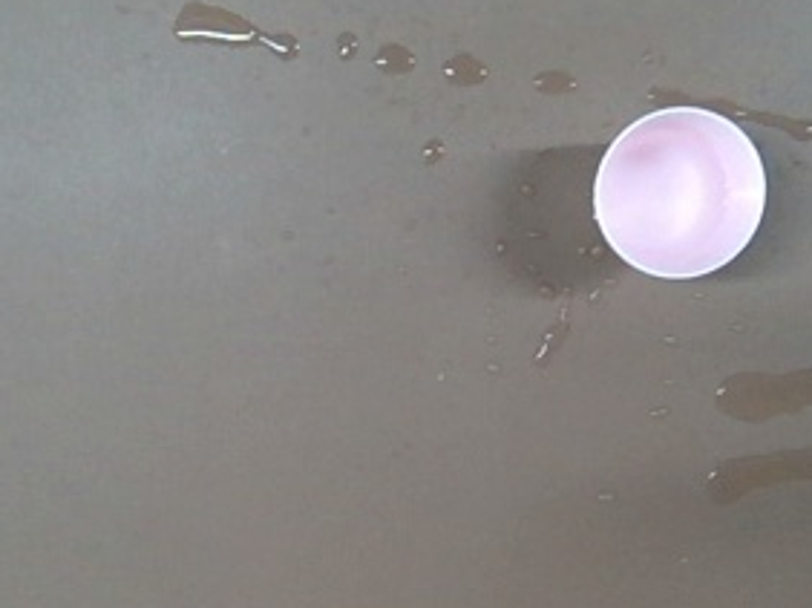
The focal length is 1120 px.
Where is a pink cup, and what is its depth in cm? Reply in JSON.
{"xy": [680, 191], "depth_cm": 57.4}
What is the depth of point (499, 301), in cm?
59.9
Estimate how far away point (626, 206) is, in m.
0.58
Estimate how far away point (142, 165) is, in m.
0.59
